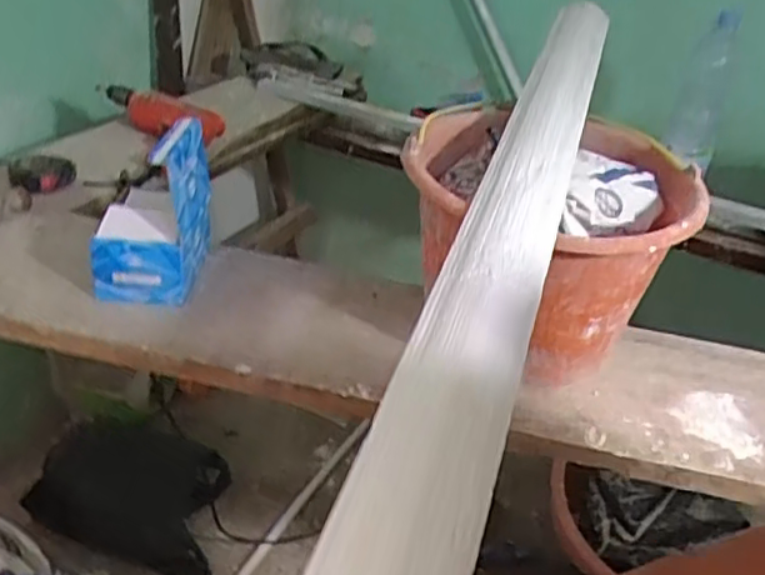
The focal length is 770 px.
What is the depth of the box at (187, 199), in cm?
81.3
